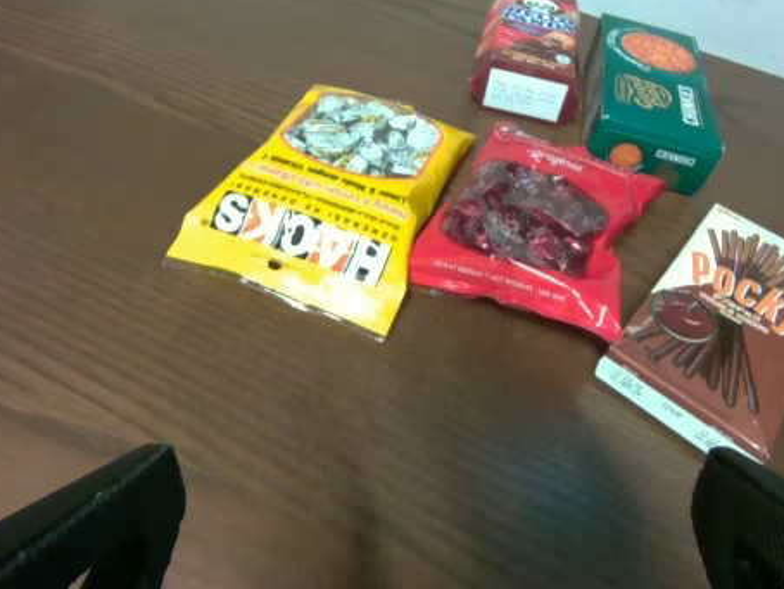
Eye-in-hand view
left or right to line up w/ the red snack packet seen at [517, 242]? Answer in JSON.

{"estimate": "right"}

Shift needed to aim at the teal biscuit box seen at [650, 120], excluding any forward motion (inches)? Answer in JSON. Positive means right and up.

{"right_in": 5.3, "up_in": 0.3}

In this picture, the yellow packet seen at [304, 225] is left of the gripper or right? Answer in JSON.

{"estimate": "left"}

